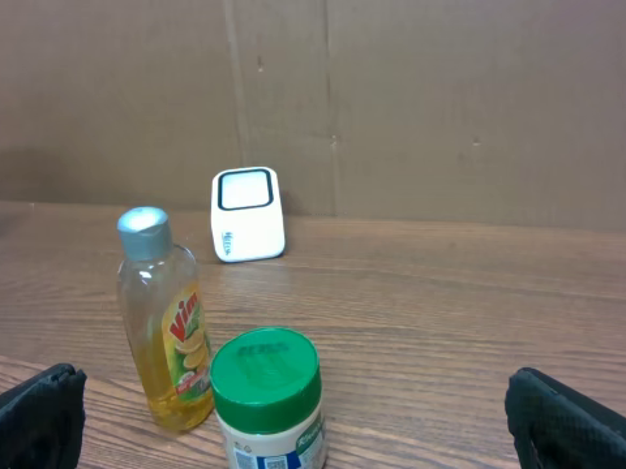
How far away from the fingertips is the bottle located at <159, 300> (centimetres)? Just the number.
Answer: 20.0
